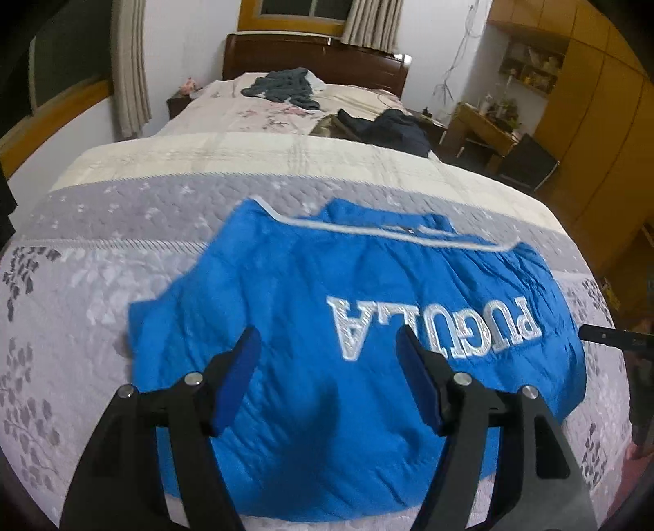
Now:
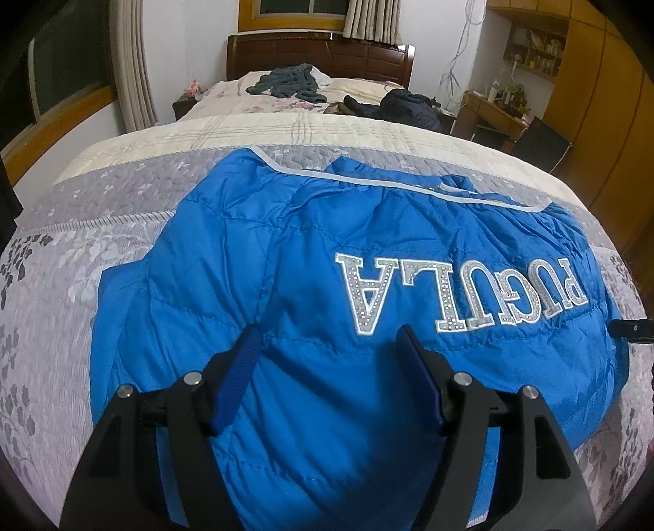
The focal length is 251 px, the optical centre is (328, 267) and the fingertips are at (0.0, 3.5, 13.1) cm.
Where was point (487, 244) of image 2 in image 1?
[452, 287]
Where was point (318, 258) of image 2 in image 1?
[313, 300]
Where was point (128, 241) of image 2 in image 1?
[143, 268]
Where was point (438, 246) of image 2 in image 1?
[408, 292]
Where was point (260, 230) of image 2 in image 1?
[267, 277]
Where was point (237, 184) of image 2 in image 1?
[247, 237]
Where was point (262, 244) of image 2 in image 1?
[269, 289]
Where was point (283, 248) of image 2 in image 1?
[285, 291]
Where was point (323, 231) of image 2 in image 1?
[317, 277]
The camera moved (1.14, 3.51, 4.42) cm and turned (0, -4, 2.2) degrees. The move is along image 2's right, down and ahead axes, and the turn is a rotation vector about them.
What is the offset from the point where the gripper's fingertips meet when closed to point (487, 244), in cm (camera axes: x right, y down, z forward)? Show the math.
Same point in image 1: (452, 287)
Lens distortion: too large to triangulate
Depth ≈ 16.5 cm
Right of the camera ≈ 12.3 cm
Down from the camera ≈ -1.8 cm
From the fingertips = (right, down, depth) - fingertips = (12.3, -1.8, 16.5) - (0.0, 3.5, 13.1) = (12.3, -5.3, 3.4) cm
Is that point where the fingertips would close? no
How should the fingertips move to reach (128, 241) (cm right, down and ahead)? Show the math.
Same point in image 1: (143, 268)
Lens distortion: too large to triangulate
Depth ≈ 18.8 cm
Right of the camera ≈ -19.8 cm
Down from the camera ≈ -2.6 cm
From the fingertips = (right, down, depth) - fingertips = (-19.8, -2.6, 18.8) - (0.0, 3.5, 13.1) = (-19.8, -6.1, 5.7) cm
Is that point where the fingertips would close? no
